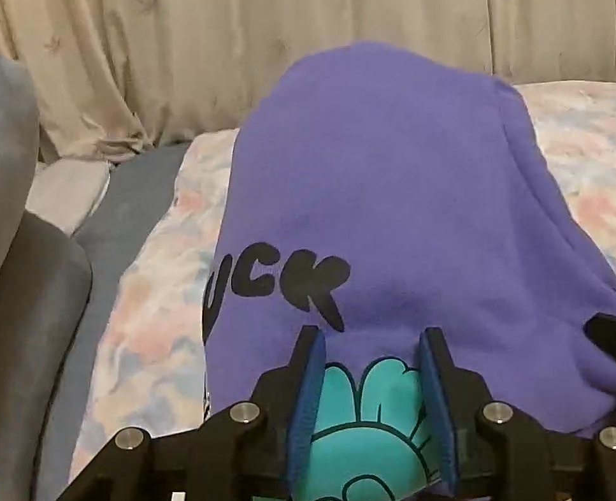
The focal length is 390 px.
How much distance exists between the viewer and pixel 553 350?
16.1 centimetres

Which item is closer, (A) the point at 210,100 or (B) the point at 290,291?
(B) the point at 290,291

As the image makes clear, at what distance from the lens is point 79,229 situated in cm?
79.0

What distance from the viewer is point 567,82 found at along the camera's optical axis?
3.110 ft

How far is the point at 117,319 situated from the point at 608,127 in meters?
1.089

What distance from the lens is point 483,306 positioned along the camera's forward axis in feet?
0.518

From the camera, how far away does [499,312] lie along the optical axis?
0.161 meters

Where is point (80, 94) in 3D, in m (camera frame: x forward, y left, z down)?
(1.065, 0.772, -0.490)

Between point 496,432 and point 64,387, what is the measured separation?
553 mm

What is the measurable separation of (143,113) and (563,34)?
1.381 m

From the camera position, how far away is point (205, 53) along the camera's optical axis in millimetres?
1020

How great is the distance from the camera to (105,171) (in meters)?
0.991

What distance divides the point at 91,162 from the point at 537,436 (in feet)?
4.020

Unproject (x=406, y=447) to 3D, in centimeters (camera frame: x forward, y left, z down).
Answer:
(11.1, -2.9, 6.3)

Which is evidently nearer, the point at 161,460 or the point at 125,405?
the point at 161,460

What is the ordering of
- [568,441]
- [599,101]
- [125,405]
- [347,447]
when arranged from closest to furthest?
[568,441] → [347,447] → [125,405] → [599,101]

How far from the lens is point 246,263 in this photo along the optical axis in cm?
18.3
